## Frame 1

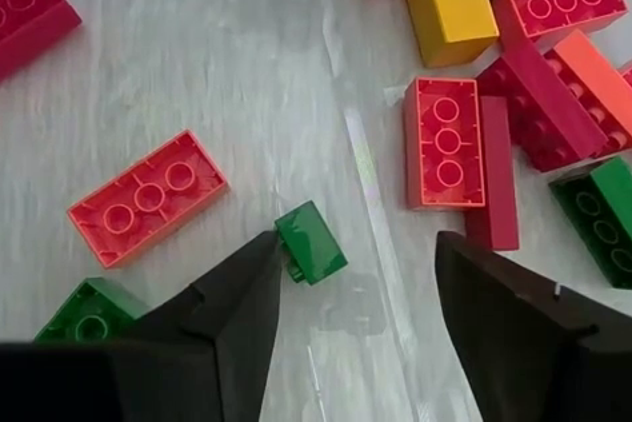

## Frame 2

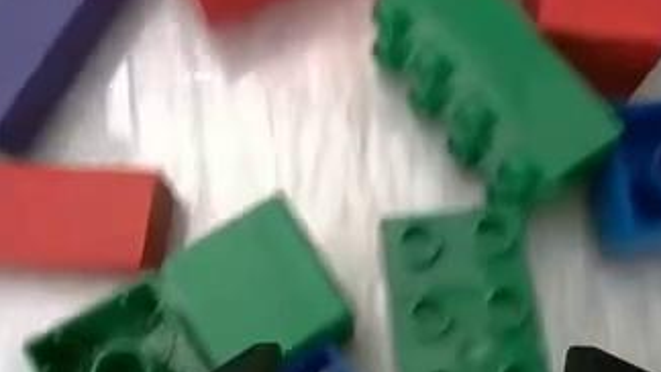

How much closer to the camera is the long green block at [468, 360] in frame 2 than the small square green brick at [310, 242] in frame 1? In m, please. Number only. 0.041
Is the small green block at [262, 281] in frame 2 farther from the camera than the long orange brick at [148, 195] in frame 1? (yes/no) no
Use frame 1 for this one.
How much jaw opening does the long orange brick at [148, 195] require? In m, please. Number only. 0.034
